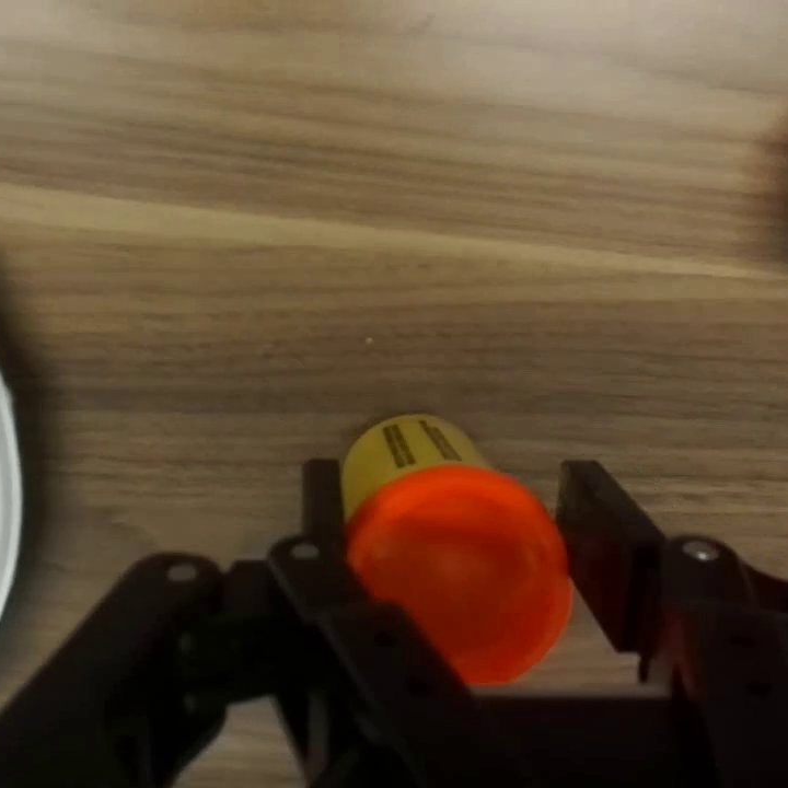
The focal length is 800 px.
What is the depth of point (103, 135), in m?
0.190
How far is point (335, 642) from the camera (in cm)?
9.5
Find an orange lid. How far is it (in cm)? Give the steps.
Location: (458, 554)
Edge pixels: (387, 483), (555, 640)
Size in pixels = √((555 − 387)² + (640 − 483)²) = 230 px
Real size ≈ 4.7 cm
Depth = focal length × real size ÷ size in pixels = 800 × 4.7 ÷ 230 = 16.3 cm
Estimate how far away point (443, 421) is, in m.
0.210
